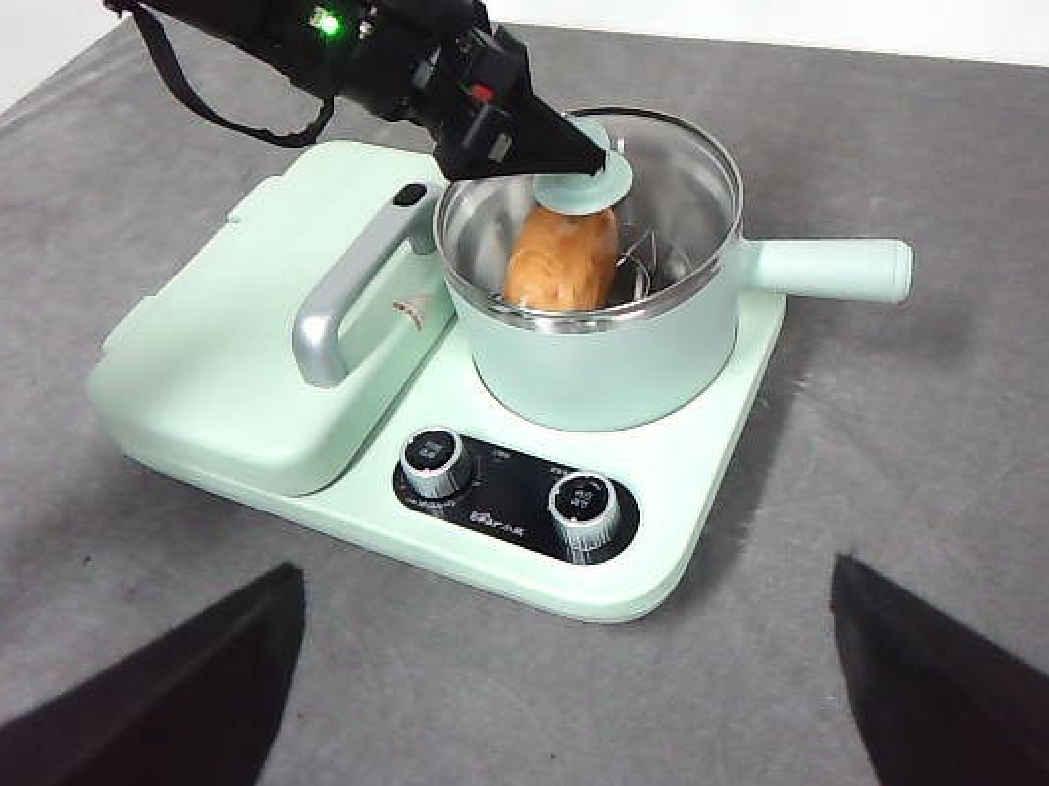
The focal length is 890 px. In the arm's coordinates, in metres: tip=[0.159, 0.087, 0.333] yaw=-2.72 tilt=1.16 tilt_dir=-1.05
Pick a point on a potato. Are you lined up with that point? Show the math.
Potato: at (564, 255)
Where the gripper would land if lowered straight down: below the image
Gap right in the image ≈ -0.037 m
Gap up in the image ≈ 0.287 m
Image right, in the arm's axes = (cos(yaw), sin(yaw)) = (cos(-2.72), sin(-2.72)) = (-0.912, -0.409)
Image up, in the arm's axes = (-sin(yaw), cos(yaw)) = (0.409, -0.912)
Move = gap right * image right + gap up * image up = -0.037 * (-0.912, -0.409) + 0.287 * (0.409, -0.912) = (0.151, -0.247) m
Target = tip + move = (0.159, 0.087) + (0.151, -0.247) = (0.310, -0.160) m
Distance to move = sqrt(0.151^2 + (-0.247)^2) = 0.289 m
Lined up (within 0.02 m)? 0.289 >= 0.02, so no
